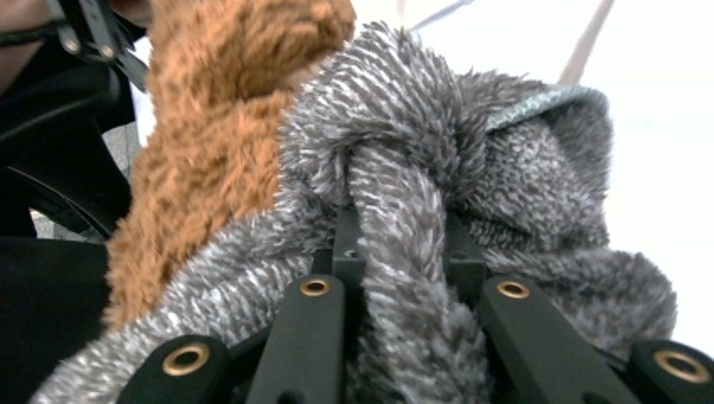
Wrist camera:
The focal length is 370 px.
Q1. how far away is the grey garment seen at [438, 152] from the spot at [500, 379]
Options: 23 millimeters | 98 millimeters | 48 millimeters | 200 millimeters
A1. 48 millimeters

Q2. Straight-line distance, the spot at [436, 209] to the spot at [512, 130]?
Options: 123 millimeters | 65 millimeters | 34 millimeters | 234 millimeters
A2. 34 millimeters

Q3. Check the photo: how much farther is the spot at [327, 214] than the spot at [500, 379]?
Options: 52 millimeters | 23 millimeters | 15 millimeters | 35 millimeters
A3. 35 millimeters

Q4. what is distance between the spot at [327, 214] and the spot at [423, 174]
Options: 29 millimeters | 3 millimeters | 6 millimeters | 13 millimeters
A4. 29 millimeters

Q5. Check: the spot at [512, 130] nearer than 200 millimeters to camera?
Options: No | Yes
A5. Yes

